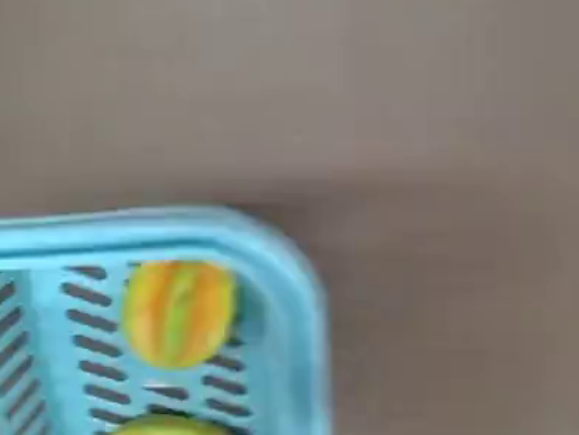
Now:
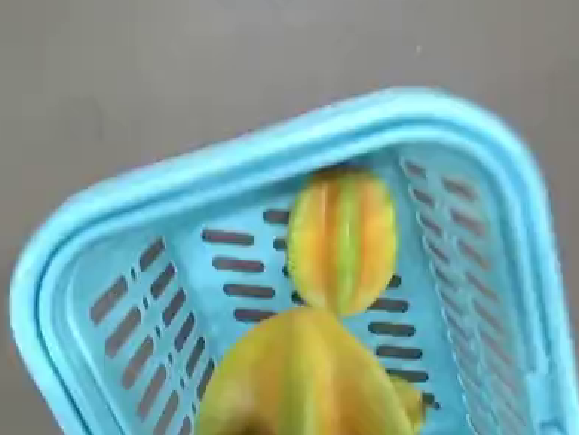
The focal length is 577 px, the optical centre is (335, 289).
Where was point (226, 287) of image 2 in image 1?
[69, 313]
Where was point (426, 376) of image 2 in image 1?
[248, 434]
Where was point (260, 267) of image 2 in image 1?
[107, 302]
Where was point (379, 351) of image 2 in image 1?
[207, 403]
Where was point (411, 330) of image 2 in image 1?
[244, 390]
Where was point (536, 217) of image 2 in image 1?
[311, 350]
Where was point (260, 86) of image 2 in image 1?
[141, 137]
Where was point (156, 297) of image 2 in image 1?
out of view
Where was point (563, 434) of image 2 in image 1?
out of view
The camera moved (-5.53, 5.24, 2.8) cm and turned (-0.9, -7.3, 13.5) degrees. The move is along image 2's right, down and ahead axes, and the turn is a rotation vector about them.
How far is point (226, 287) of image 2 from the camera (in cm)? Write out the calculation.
Same point in image 1: (69, 313)
Lens distortion: small
With the camera's turn undone = (69, 313) rotated by (0.9, 7.3, -13.5) degrees = (164, 353)
Shift in y = 353 - 287 = 66 px
Pixels from centre = 353 - 289 = 64 px
Depth = (focal length · move down - pixels from centre · move ahead) / shift = (577 · 5.24 - 64 · 2.8) / 66 = (3023.48 - 179.2) / 66 = 2844.28 / 66 = 43.1 cm
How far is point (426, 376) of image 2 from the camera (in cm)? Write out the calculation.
Same point in image 1: (248, 434)
Lens distortion: small
With the camera's turn undone = (248, 434) rotated by (0.9, 7.3, -13.5) degrees = (356, 431)
Shift in x = 356 - 426 = -70 px
Pixels from centre = 356 - 335 = 21 px
Depth = (focal length · move right - pixels from centre · move ahead) / shift = (577 · (-5.53) - 21 · 2.8) / (-70) = (-3190.81 - 58.8) / (-70) = -3249.61 / (-70) = 46.4 cm
